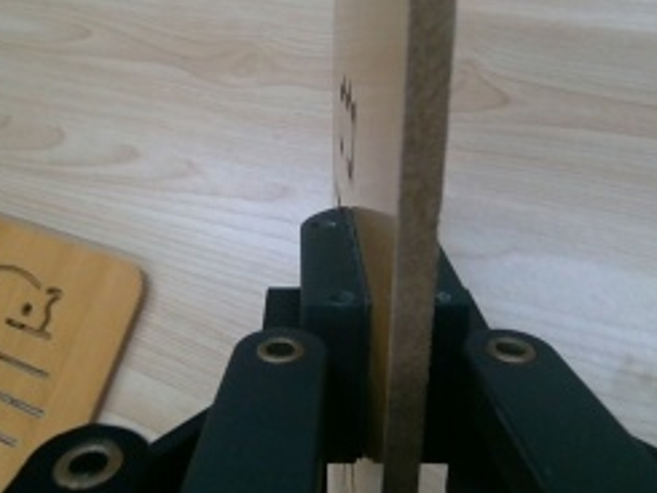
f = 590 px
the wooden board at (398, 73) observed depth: 0.06 m.
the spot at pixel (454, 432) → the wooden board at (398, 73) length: 0.05 m.
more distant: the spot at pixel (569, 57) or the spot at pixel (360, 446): The spot at pixel (569, 57).
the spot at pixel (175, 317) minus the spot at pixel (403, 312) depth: 0.19 m.
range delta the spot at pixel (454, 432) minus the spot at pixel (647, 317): -0.12 m.
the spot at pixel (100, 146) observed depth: 0.29 m.
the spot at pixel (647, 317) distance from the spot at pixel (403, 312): 0.17 m.
